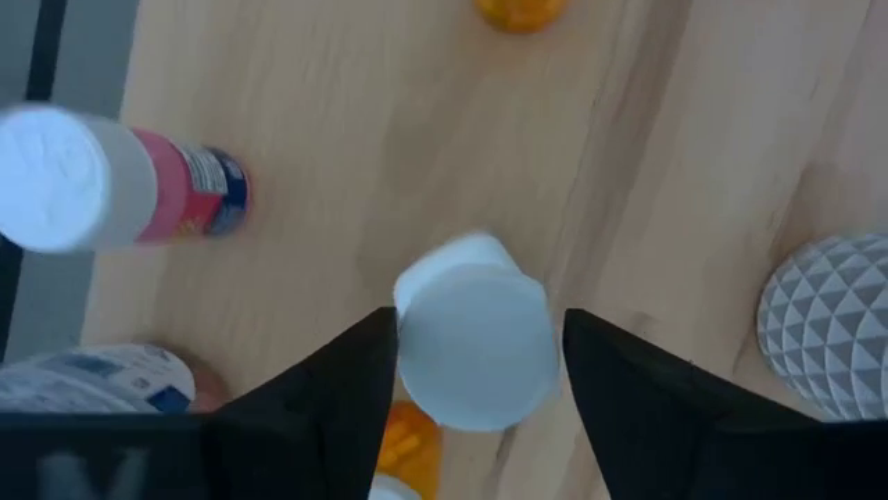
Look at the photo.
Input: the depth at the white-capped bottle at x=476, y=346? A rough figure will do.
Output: 4 inches.
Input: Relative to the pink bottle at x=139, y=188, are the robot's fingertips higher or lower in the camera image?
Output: The robot's fingertips are lower in the camera image.
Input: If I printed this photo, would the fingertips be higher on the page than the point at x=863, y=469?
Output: Yes.
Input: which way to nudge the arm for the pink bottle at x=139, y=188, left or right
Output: Left.
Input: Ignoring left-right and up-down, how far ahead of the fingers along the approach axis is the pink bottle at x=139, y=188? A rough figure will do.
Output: 1 inch.
